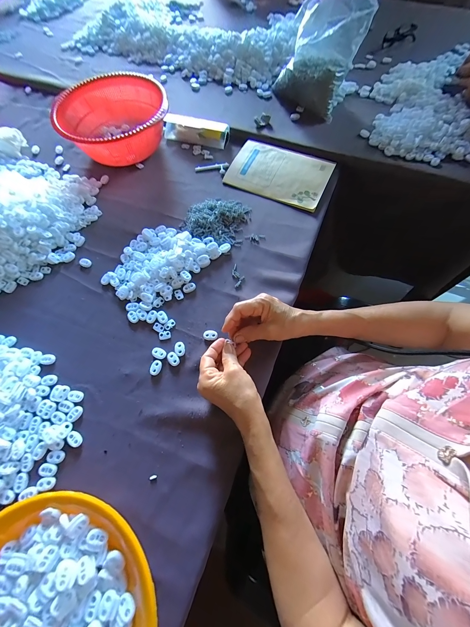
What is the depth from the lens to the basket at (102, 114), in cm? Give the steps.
Edges: (49, 115), (166, 115)
True span parallel to the image plane ≈ 26.1 cm
Span in pixels = 166 − 49 = 117 px
Focal length ≈ 240 px
Distance = focal length × true span / span in pixels = 240 × 26.1 / 117 = 53.5 cm
